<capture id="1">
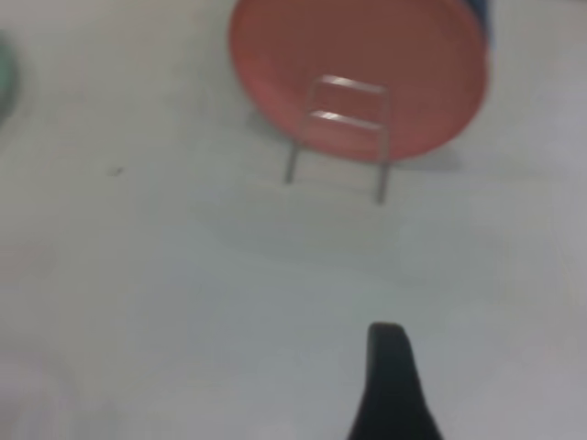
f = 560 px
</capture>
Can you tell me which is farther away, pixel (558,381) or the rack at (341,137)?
The rack at (341,137).
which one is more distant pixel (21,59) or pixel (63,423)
Pixel (21,59).
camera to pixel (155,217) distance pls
48.9 cm.
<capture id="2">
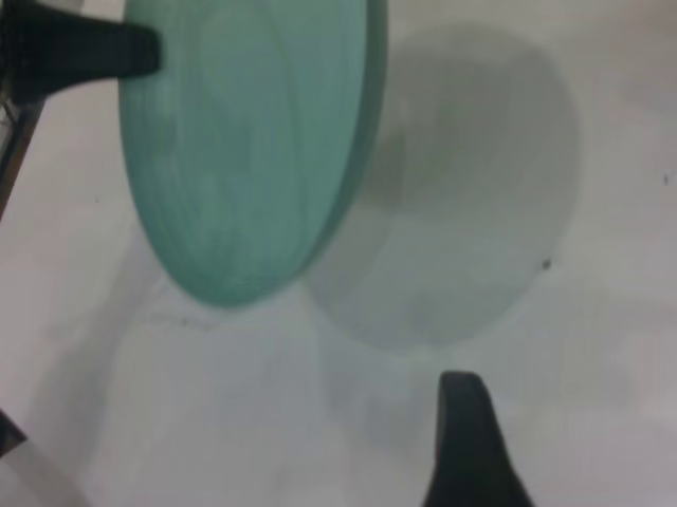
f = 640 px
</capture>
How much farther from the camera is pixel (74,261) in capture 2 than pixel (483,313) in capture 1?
19.9 cm.
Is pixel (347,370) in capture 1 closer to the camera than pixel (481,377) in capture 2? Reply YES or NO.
NO.
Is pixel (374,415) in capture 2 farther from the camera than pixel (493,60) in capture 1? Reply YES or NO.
NO.
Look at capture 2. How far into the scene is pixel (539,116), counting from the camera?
36.0 cm.
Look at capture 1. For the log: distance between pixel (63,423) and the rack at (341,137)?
32.8 cm.
